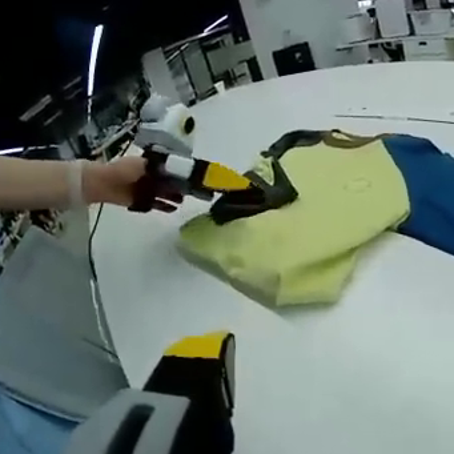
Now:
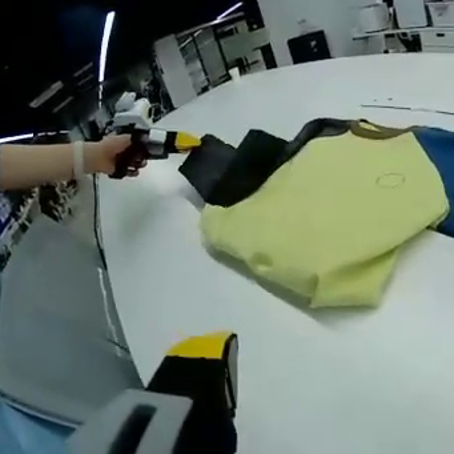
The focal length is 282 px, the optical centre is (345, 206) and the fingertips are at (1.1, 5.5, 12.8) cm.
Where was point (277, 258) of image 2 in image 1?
[248, 260]
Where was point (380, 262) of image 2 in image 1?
[340, 262]
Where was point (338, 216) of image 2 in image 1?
[306, 221]
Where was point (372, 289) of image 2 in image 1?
[331, 287]
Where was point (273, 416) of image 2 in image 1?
[260, 416]
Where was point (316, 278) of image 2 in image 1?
[278, 277]
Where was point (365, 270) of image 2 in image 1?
[325, 269]
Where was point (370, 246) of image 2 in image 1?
[332, 247]
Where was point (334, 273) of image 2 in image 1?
[295, 272]
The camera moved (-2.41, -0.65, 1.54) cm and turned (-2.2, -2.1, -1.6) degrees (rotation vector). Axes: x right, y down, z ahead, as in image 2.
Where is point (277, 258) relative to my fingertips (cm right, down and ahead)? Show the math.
Same point in image 1: (248, 260)
Lens distortion: too large to triangulate
Depth ≈ 23.3 cm
Right of the camera ≈ -5.8 cm
Down from the camera ≈ 4.5 cm
From the fingertips = (right, down, depth) − fingertips = (-5.8, 4.5, 23.3) − (1.1, 5.5, 12.8) = (-6.9, -1.0, 10.5) cm
Would the fingertips close on that exact spot? no
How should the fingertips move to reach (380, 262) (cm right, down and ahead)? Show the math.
Same point in image 1: (340, 262)
Lens distortion: small
With the camera's turn undone = (340, 262) rotated by (2.2, 2.1, 1.6) degrees = (349, 251)
Parallax in x = 349 − 380 = -31 px
Pixels from centre = 349 − 345 = 4 px
Depth = (focal length × move right − pixels from centre × move ahead) ÷ parallax = (282 × (-2.41) − 4 × 1.54) ÷ (-31) = (-679.62 − 6.16) ÷ (-31) = -685.78 ÷ (-31) = 22.1 cm
Right of the camera = (x − centre x) × depth ÷ focal length = (380 − 345) × 22.1 ÷ 282 = 2.7 cm
Down from the camera = (y − centre y) × depth ÷ focal length = (262 − 206) × 22.1 ÷ 282 = 4.4 cm
From the fingertips = (right, down, depth) − fingertips = (2.7, 4.4, 22.1) − (1.1, 5.5, 12.8) = (1.6, -1.1, 9.3) cm
Would the fingertips close on that exact spot? no
